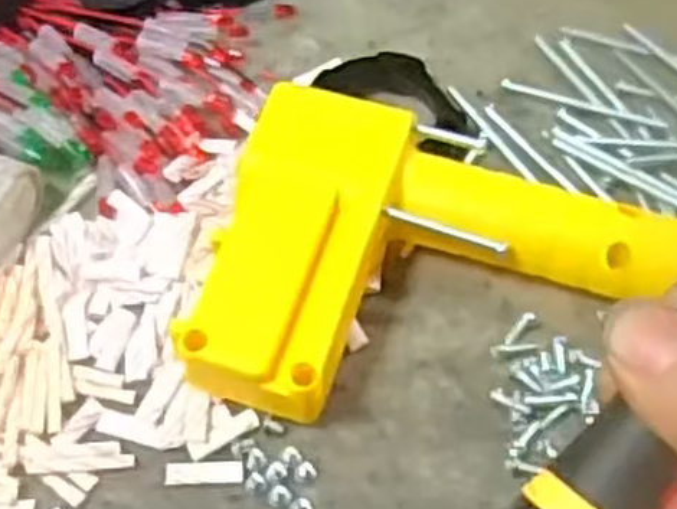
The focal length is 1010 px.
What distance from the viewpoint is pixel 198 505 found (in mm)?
299

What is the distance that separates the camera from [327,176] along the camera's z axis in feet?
1.069

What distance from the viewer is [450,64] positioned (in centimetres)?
40.1

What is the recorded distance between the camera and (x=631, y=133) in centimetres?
37.9

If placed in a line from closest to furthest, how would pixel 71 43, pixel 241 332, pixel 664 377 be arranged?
pixel 664 377 < pixel 241 332 < pixel 71 43

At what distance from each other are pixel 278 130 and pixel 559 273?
4.03 inches

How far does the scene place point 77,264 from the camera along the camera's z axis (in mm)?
340

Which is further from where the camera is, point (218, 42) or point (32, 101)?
point (218, 42)

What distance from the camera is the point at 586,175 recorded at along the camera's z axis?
1.192 ft

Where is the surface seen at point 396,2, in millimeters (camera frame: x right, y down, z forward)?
(24, -104, 419)

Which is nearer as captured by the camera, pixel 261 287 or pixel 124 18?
pixel 261 287

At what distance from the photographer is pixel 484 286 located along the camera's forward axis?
13.48 inches

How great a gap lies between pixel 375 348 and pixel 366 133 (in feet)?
0.231

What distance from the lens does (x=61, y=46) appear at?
1.261 ft

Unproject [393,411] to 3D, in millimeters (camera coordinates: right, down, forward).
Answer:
(17, 49, 317)

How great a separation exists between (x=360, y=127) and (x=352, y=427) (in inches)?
3.85

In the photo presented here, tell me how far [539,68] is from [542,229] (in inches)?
3.72

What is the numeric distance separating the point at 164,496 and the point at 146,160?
0.123m

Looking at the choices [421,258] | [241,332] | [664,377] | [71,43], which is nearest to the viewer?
[664,377]

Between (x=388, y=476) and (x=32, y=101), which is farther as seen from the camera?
(x=32, y=101)

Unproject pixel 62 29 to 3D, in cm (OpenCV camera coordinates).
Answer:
(-10.8, -8.8, 39.1)

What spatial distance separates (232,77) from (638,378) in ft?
0.765

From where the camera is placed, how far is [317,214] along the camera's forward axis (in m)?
0.320
